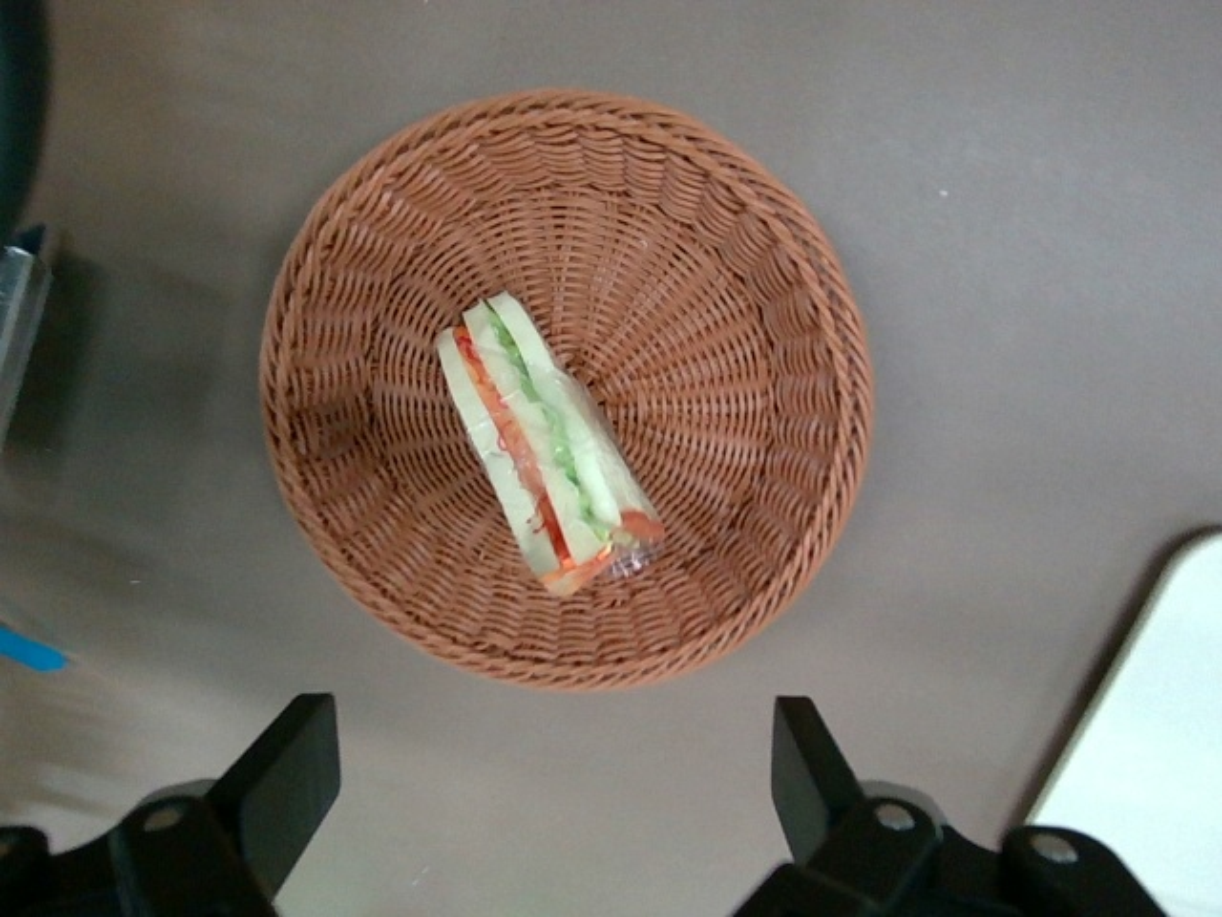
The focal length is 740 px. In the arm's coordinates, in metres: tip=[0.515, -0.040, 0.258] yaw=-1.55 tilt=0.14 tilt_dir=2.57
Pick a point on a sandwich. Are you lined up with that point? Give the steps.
Sandwich: pixel (579, 514)
Spot straight below the gripper: (611, 498)
Offset right in the picture: about -0.012 m
Offset up in the picture: about -0.005 m
Picture right, in the arm's axes = (cos(yaw), sin(yaw)) = (cos(-1.55), sin(-1.55)) = (0.021, -1.000)
Picture up, in the arm's axes = (-sin(yaw), cos(yaw)) = (1.000, 0.021)
Move = offset right * picture right + offset up * picture up = -0.012 * (0.021, -1.000) + (-0.005) * (1.000, 0.021) = (-0.005, 0.012) m
Goal = tip + move = (0.515, -0.040) + (-0.005, 0.012) = (0.510, -0.028) m
Length of the move = sqrt((-0.005)^2 + 0.012^2) = 0.013 m
Lined up (within 0.02 m)? 0.013 < 0.02, so yes
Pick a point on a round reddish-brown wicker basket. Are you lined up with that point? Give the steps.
Round reddish-brown wicker basket: pixel (680, 281)
Spot straight below the gripper: (611, 498)
Offset right in the picture: about 0.029 m
Offset up in the picture: about 0.081 m
Picture right, in the arm's axes = (cos(yaw), sin(yaw)) = (cos(-1.55), sin(-1.55)) = (0.021, -1.000)
Picture up, in the arm's axes = (-sin(yaw), cos(yaw)) = (1.000, 0.021)
Move = offset right * picture right + offset up * picture up = 0.029 * (0.021, -1.000) + 0.081 * (1.000, 0.021) = (0.082, -0.027) m
Goal = tip + move = (0.515, -0.040) + (0.082, -0.027) = (0.597, -0.067) m
Length of the move = sqrt(0.082^2 + (-0.027)^2) = 0.086 m
Lined up (within 0.02 m)? 0.086 >= 0.02, so no
